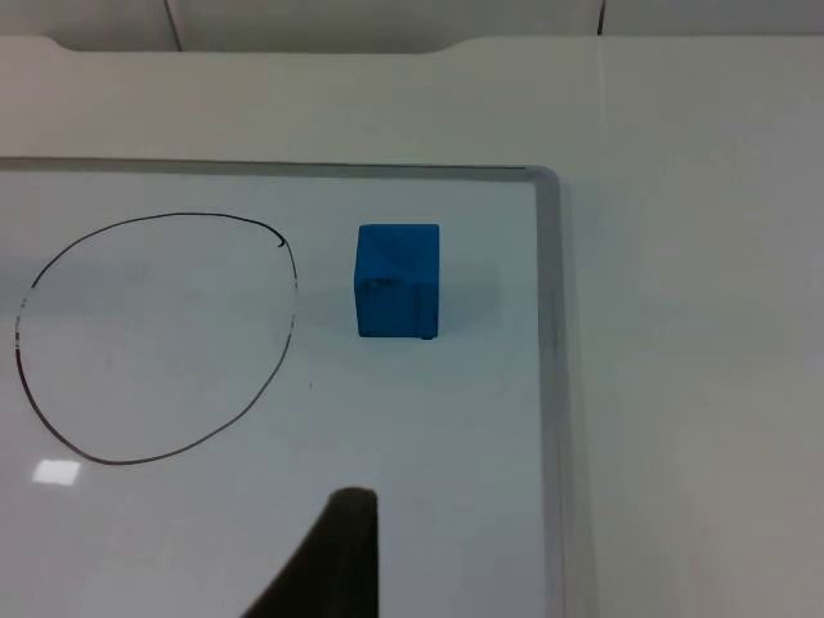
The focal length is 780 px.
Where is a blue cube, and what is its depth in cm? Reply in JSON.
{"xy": [397, 282], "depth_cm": 44.7}
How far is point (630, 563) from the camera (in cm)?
38.7
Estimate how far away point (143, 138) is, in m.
0.636
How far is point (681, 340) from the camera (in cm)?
47.9
